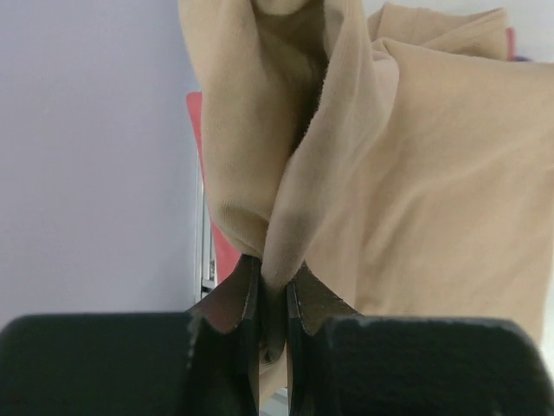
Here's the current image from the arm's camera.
At what distance from the camera does the tan shirt at (415, 199) appear? Reply in plain English.
Maybe 25 cm.
At what distance from the camera does the point at (162, 259) appear? Reply in plain English.
Maybe 44 cm.
At what distance from the camera does the point at (310, 66) appear? Reply in plain English.
Maybe 13 cm.
At what distance from the camera does the point at (421, 267) appear? Reply in plain English.
Maybe 26 cm.
At what distance from the camera does the point at (538, 316) appear? Reply in plain English.
Maybe 24 cm.
At what distance from the camera does the point at (401, 172) appear? Reply in plain English.
Maybe 25 cm.
